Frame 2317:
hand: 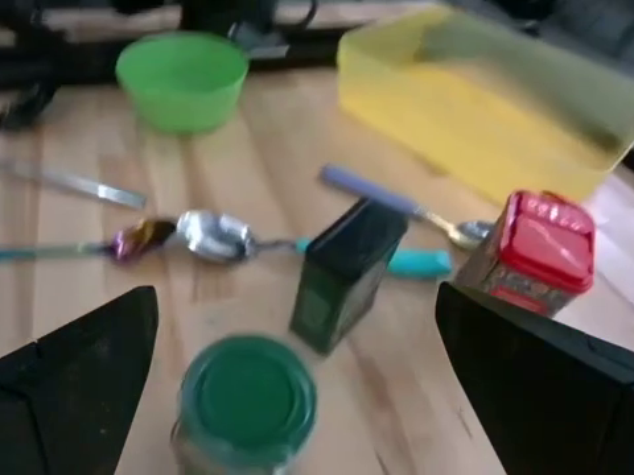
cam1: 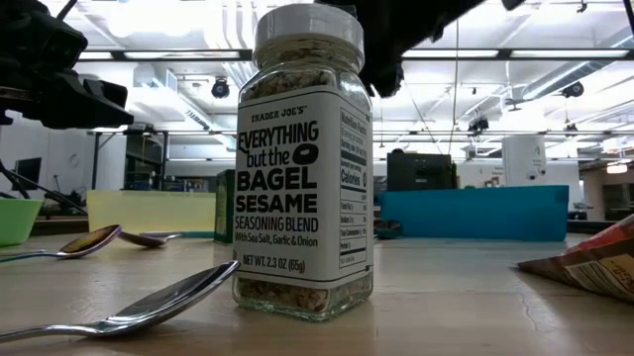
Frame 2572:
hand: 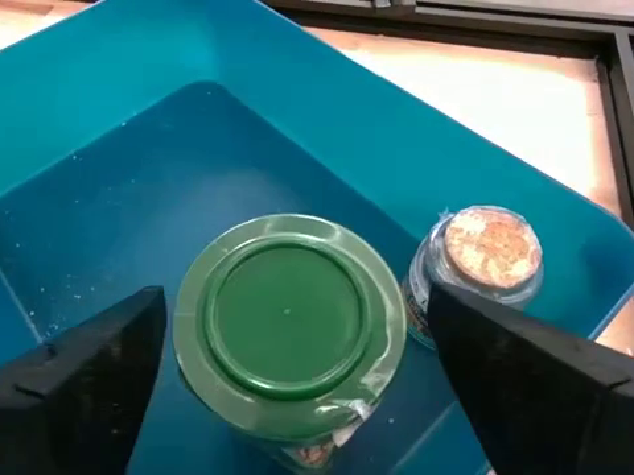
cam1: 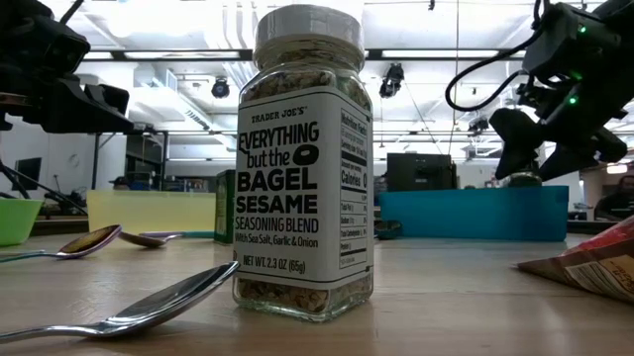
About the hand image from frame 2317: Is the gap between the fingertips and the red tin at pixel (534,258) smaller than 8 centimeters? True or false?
false
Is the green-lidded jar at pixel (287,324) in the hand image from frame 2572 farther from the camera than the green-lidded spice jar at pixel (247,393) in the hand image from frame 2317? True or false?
false
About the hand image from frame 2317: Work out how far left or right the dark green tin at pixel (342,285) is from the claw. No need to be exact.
right 3 centimeters
